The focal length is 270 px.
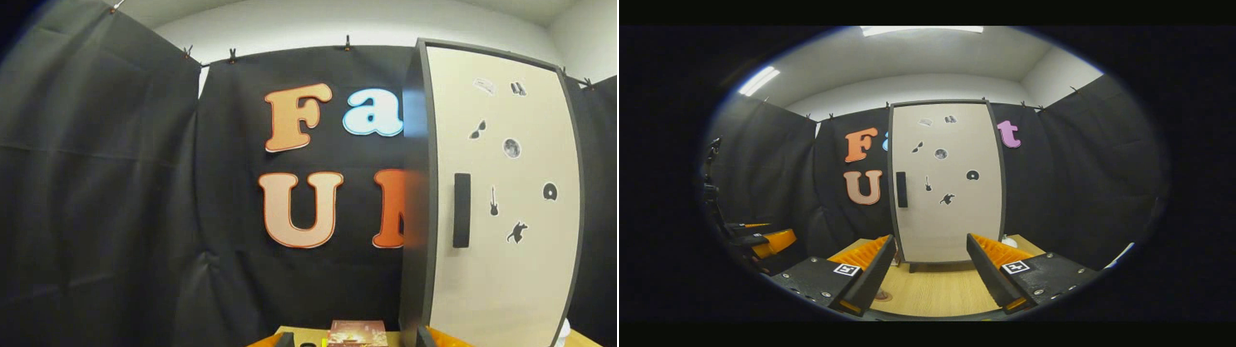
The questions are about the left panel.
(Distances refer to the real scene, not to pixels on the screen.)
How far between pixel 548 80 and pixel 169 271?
1280mm

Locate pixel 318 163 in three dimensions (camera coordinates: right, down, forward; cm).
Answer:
(3.8, -4.3, 99.9)

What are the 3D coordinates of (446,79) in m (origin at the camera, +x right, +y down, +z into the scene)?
(0.263, -0.228, 0.455)

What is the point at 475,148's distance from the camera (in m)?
0.416

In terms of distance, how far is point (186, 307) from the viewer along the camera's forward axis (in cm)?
78.9

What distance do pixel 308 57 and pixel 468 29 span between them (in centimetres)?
92.1

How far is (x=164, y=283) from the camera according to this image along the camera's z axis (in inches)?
29.64

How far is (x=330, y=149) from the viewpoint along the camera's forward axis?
39.56 inches

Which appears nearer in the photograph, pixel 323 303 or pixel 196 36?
pixel 323 303

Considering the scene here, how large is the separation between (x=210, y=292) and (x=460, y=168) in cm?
98.0

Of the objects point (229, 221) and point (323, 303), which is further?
point (229, 221)

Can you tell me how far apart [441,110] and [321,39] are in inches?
37.30

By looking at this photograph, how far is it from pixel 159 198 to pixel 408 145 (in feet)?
2.757

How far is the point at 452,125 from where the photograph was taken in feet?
1.434

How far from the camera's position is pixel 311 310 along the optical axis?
89.6 cm

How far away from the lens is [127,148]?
729 millimetres

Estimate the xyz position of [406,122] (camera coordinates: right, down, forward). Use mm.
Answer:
(281, -178, 738)

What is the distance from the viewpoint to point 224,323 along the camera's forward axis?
34.98 inches

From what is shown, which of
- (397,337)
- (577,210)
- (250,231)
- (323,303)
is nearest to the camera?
(577,210)

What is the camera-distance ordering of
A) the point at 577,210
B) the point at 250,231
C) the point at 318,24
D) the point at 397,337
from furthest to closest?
the point at 318,24
the point at 250,231
the point at 397,337
the point at 577,210

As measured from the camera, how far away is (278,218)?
988 millimetres

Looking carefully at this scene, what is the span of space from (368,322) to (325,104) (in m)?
0.927

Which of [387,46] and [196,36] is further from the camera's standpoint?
[196,36]
